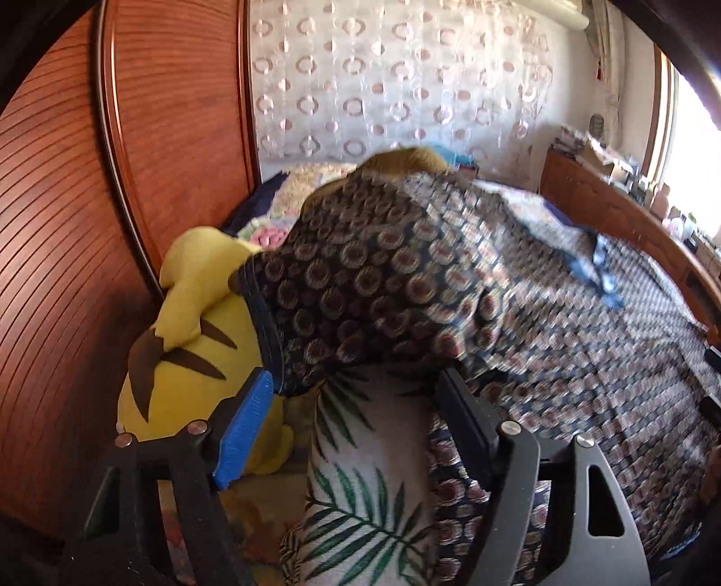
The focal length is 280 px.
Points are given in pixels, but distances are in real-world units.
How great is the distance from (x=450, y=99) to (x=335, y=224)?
2.001 meters

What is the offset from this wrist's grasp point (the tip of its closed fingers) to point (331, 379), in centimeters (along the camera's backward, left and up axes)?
(-4.0, 1.4, -1.3)

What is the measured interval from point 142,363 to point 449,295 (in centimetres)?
28.5

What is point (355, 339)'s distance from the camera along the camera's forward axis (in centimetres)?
14.9

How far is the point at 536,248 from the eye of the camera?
0.280 metres

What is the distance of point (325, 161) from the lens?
6.170 feet

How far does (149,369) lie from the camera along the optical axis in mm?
223

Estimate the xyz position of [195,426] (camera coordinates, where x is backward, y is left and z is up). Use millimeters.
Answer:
(-70, 49, -38)

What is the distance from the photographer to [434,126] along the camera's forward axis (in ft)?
5.412

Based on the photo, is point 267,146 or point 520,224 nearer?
point 520,224

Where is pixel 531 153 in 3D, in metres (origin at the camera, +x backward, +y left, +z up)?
(-1.620, -1.384, 1.173)

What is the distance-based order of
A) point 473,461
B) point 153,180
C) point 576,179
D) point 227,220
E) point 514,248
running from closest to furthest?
point 473,461 < point 514,248 < point 153,180 < point 227,220 < point 576,179

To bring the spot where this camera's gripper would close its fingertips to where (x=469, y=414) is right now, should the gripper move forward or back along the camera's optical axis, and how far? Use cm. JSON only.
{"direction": "back", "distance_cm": 5.0}

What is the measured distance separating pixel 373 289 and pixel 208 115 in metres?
0.881

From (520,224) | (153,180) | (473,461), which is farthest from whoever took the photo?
(153,180)

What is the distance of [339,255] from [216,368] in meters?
0.210

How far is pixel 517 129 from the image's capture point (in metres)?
1.516

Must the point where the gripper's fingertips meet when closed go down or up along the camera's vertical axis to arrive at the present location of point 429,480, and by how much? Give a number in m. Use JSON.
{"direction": "down", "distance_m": 0.060}

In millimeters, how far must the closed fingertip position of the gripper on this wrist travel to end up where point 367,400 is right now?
38

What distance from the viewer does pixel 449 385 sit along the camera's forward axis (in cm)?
9.8

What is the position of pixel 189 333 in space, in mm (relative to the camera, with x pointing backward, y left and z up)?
(-275, 185, -34)

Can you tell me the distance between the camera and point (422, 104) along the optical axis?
1542mm

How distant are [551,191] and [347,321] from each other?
2353 mm

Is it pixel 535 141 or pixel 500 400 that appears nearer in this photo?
pixel 500 400

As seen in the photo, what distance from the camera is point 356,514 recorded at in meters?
0.111

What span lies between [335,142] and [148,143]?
1616 mm

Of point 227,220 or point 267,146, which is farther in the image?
point 267,146
